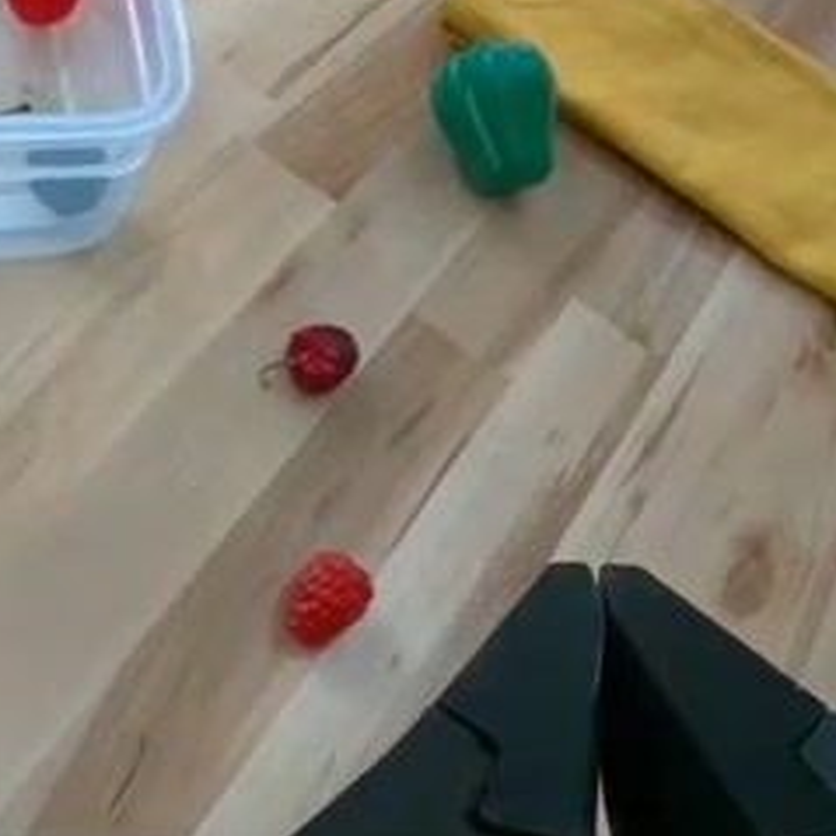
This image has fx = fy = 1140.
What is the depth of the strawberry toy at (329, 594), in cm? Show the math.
True span ≈ 2.8 cm
Edge pixels: (289, 635), (358, 566)
Span in the image = √((358 - 289)² + (635 - 566)²) = 98 px
Depth = focal length × true span / span in the image = 1140 × 2.8 / 98 = 32.6 cm
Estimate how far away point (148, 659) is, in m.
0.319
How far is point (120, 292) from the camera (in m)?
0.364
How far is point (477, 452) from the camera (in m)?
0.385
